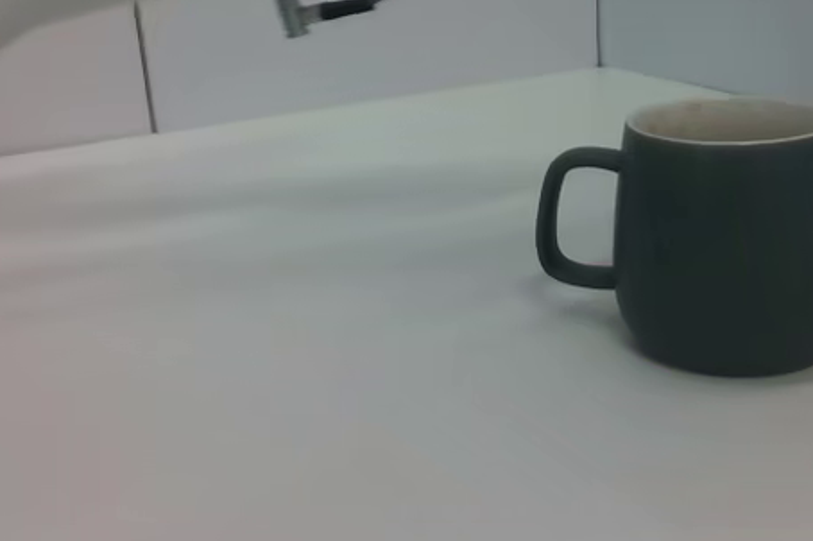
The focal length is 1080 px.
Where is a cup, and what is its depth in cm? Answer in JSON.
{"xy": [733, 276], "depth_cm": 38.0}
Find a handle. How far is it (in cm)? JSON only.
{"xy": [577, 274], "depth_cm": 44.3}
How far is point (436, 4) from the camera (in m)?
0.898
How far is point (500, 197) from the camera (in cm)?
61.7
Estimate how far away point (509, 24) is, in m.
0.934
